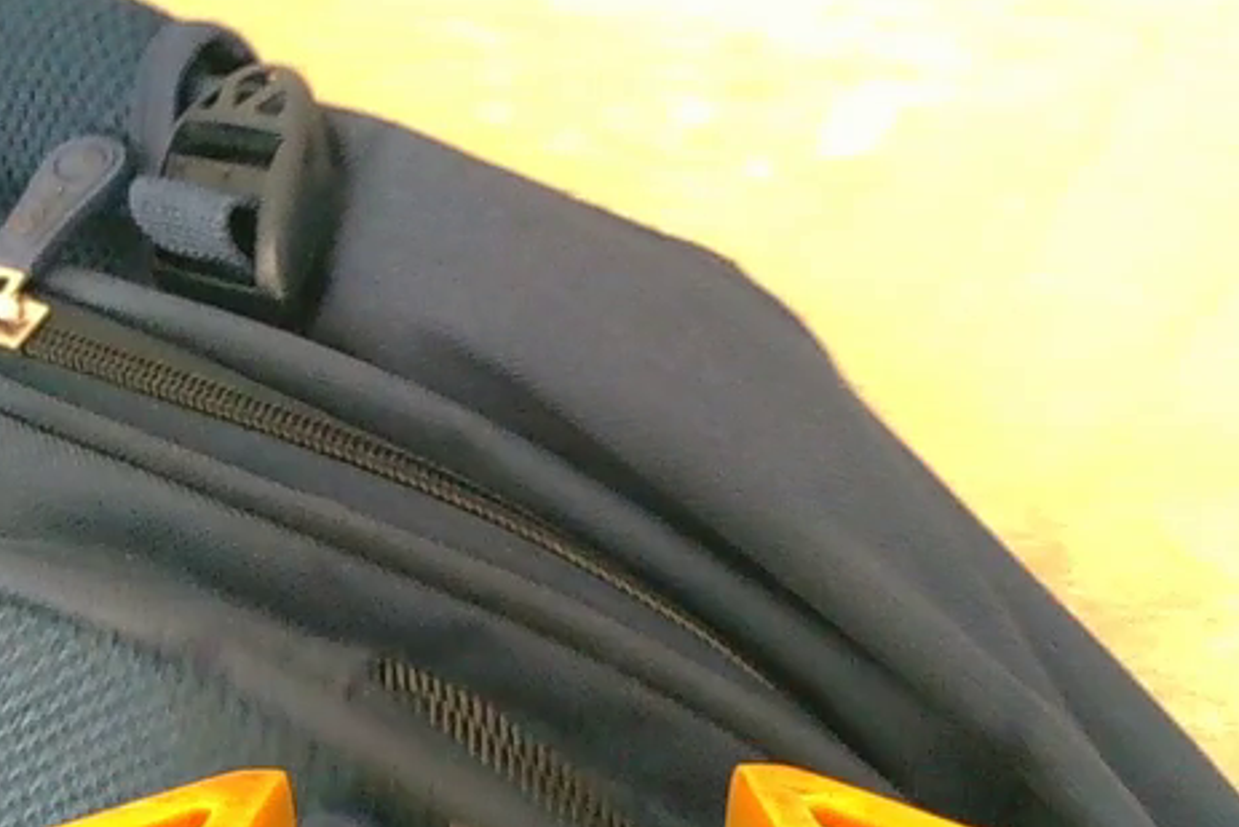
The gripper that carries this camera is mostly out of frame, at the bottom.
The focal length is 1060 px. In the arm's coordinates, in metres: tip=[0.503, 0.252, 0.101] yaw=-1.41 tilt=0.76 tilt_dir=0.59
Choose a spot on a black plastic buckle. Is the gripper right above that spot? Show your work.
Black plastic buckle: at (247, 177)
Spot straight below the gripper: (600, 787)
Gap right in the image ~ -0.052 m
Gap up in the image ~ 0.082 m
Image right, in the arm's axes = (cos(yaw), sin(yaw)) = (cos(-1.41), sin(-1.41)) = (0.160, -0.987)
Image up, in the arm's axes = (-sin(yaw), cos(yaw)) = (0.987, 0.160)
Move = gap right * image right + gap up * image up = -0.052 * (0.160, -0.987) + 0.082 * (0.987, 0.160) = (0.073, 0.064) m
Target = tip + move = (0.503, 0.252) + (0.073, 0.064) = (0.576, 0.316) m
Length of the move = sqrt(0.073**2 + 0.064**2) = 0.097 m
Lined up (within 0.02 m)? 0.097 >= 0.02, so no
